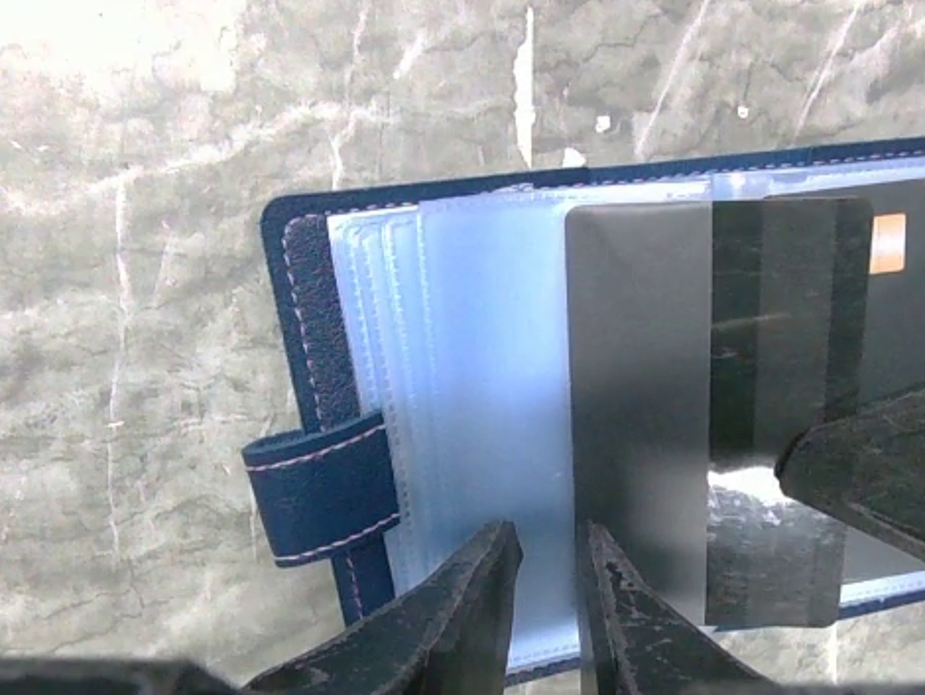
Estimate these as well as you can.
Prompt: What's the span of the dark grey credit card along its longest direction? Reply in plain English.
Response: In the real world, the longest dimension of the dark grey credit card is about 9.3 cm.

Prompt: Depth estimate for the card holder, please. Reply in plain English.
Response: Measured from the camera, the card holder is 13.9 cm away.

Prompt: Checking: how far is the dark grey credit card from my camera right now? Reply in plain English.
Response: The distance from the camera to the dark grey credit card comes out to 15.4 cm.

